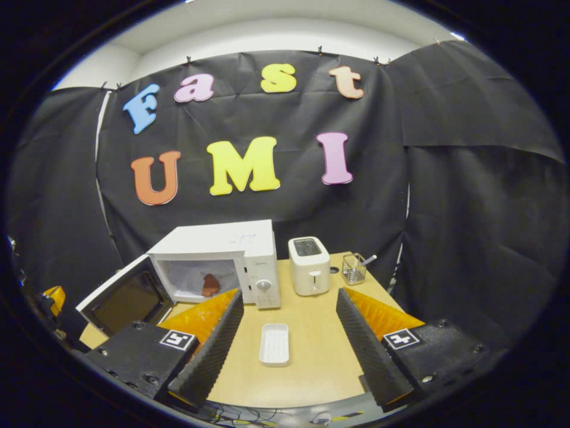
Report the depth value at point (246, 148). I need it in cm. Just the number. 91.0
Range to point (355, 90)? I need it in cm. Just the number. 82.7
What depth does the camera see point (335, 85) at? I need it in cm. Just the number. 82.7
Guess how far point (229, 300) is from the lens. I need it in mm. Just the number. 122
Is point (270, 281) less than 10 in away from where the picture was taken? no
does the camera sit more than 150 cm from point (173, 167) no
